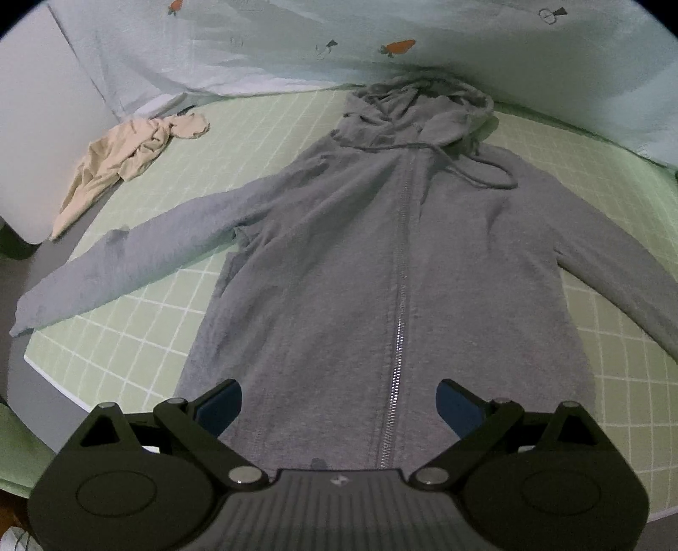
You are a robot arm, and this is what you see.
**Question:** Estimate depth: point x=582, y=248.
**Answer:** 28.0 centimetres

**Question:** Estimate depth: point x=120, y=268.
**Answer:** 33.8 centimetres

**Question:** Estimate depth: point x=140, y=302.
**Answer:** 31.3 centimetres

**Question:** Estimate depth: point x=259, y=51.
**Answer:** 46.2 centimetres

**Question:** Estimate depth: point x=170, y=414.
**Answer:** 8.2 centimetres

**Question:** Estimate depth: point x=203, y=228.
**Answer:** 33.6 centimetres

